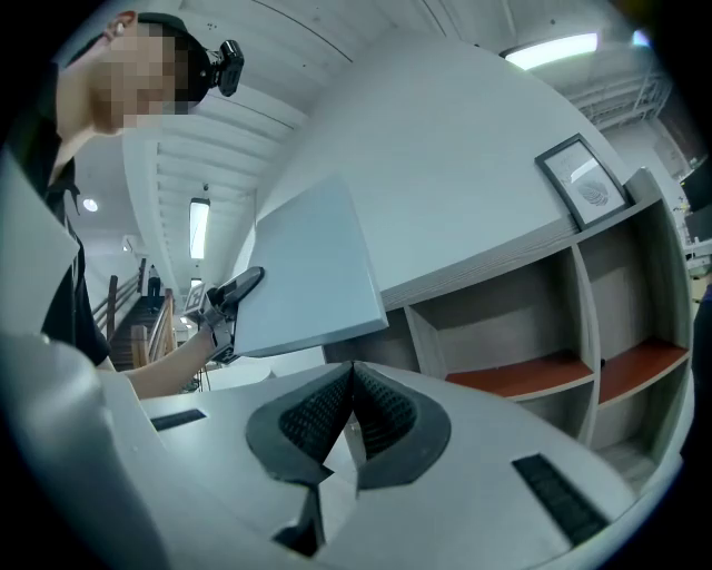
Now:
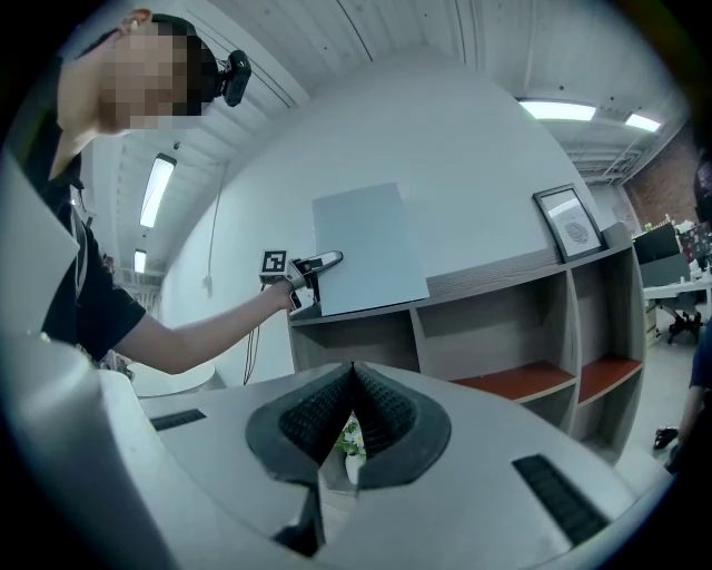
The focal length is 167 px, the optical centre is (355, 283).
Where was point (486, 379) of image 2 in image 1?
[501, 371]
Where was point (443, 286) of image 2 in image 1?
[447, 278]
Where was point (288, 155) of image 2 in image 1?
[301, 175]
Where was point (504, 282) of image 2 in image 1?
[494, 269]
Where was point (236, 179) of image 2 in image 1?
[265, 204]
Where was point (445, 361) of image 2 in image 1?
[458, 352]
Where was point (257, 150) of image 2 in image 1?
[276, 175]
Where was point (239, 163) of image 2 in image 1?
[264, 188]
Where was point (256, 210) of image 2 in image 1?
hidden
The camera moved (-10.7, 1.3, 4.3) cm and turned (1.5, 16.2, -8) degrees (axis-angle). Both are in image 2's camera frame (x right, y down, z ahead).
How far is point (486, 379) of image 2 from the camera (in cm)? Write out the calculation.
Same point in image 1: (501, 371)
Lens distortion: too large to triangulate
Depth ≈ 30.6 cm
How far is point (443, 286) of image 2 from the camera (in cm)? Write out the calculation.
Same point in image 1: (447, 278)
Lens distortion: small
Without the rotation = (447, 278) rotated by (-1.5, -16.2, 8) degrees = (392, 291)
Parallax in x = 392 - 443 = -51 px
Pixels from centre = 392 - 355 = 37 px
Depth = (focal length × move right - pixels from centre × move ahead) / parallax = (167 × (-10.7) - 37 × 4.3) / (-51) = (-1786.9 - 159.1) / (-51) = -1946 / (-51) = 38.2 cm
